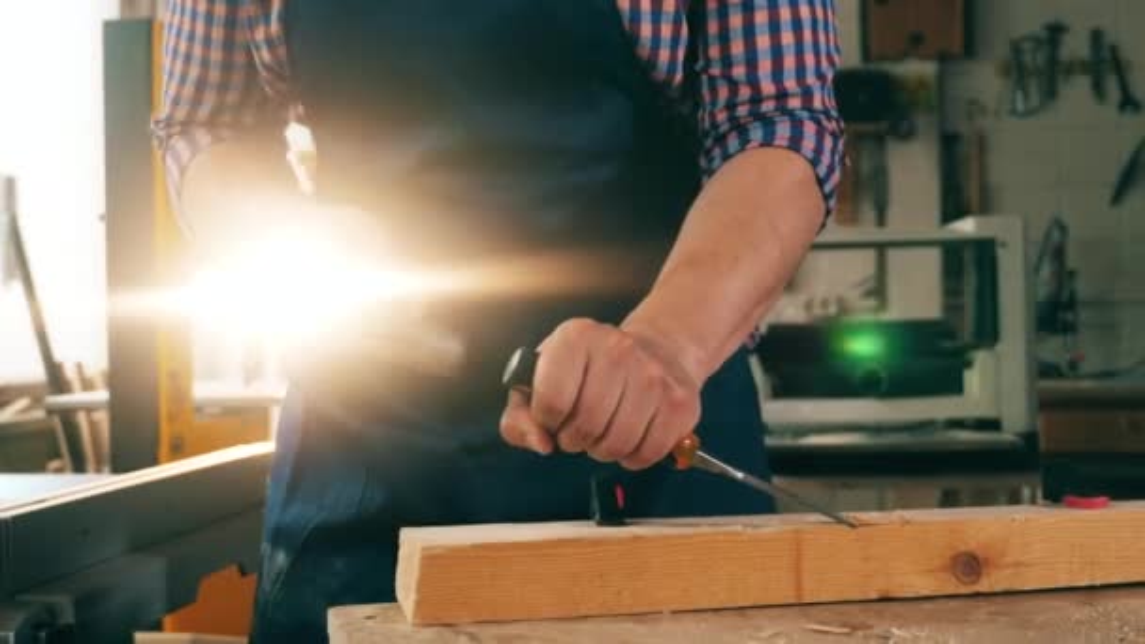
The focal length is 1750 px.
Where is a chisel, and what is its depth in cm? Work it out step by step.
Location: (682, 449)
Opposite edges: (505, 366), (855, 524)
Apparent span = √((855 - 505)² + (524 - 366)²) = 384 px
True span ≈ 24.0 cm
Depth = focal length × true span / apparent span = 1750 × 24.0 / 384 = 109.4 cm
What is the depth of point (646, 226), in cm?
131.4
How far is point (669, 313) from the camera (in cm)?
116.0
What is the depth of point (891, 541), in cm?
115.9
